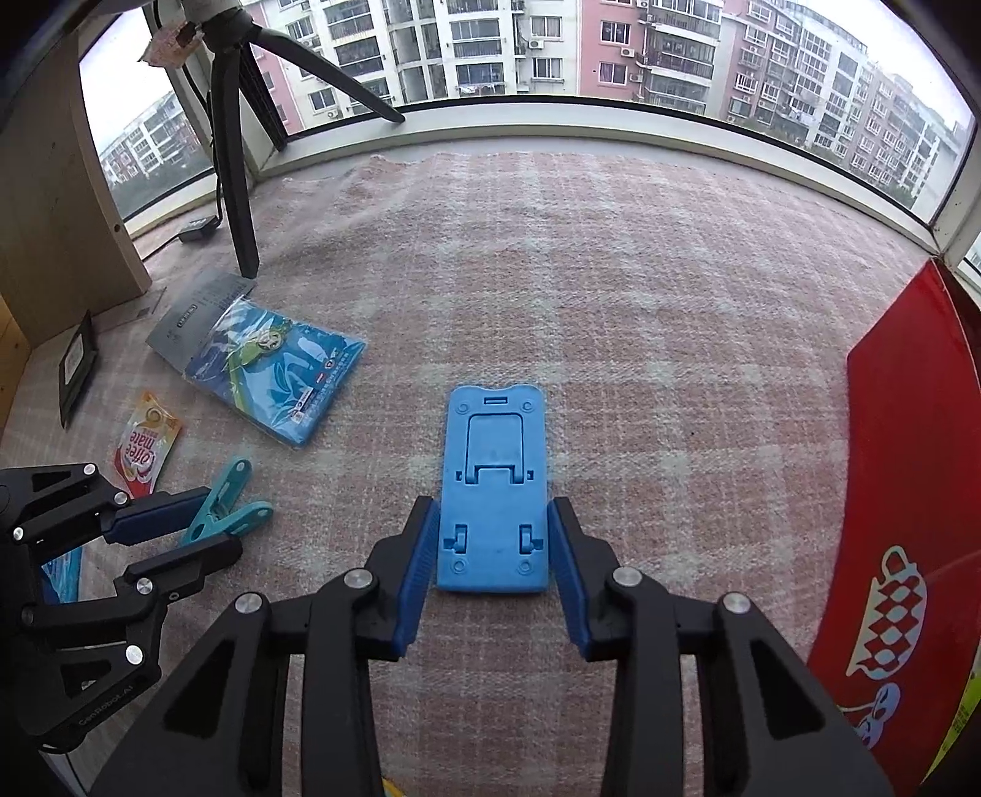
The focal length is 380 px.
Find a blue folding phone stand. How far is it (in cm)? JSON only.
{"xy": [495, 482], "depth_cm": 12.7}
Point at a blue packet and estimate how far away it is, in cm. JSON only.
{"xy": [281, 369], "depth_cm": 15.8}
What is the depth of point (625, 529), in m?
0.122
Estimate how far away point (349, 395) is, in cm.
15.5
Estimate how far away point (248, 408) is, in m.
0.150
